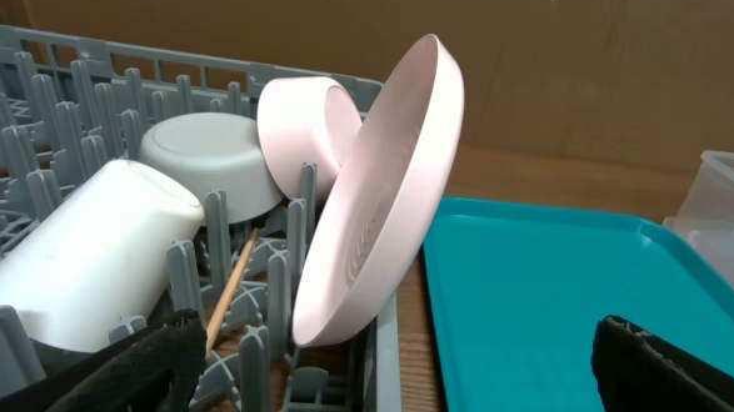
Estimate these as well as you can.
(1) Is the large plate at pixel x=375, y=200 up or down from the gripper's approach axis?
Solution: down
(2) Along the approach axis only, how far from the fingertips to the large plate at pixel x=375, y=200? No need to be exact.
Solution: 17 centimetres
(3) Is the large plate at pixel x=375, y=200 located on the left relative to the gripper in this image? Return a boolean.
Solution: true
